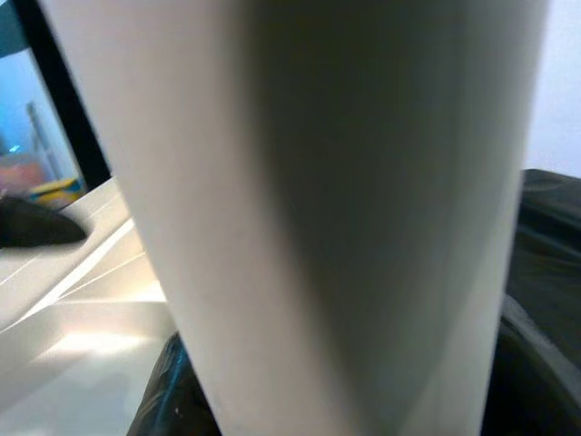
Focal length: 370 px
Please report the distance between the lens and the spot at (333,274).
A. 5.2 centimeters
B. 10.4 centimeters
A. 5.2 centimeters

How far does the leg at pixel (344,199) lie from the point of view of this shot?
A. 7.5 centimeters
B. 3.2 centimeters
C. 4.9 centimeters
C. 4.9 centimeters

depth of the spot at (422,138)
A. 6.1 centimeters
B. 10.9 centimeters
A. 6.1 centimeters

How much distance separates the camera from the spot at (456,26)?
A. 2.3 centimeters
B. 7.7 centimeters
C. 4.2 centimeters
B. 7.7 centimeters

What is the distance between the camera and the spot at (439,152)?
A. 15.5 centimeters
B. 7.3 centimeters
B. 7.3 centimeters

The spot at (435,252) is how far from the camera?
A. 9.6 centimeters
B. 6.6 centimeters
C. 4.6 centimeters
B. 6.6 centimeters

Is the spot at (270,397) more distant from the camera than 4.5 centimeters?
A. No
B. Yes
B. Yes

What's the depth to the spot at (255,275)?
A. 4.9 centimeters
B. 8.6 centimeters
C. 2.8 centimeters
A. 4.9 centimeters

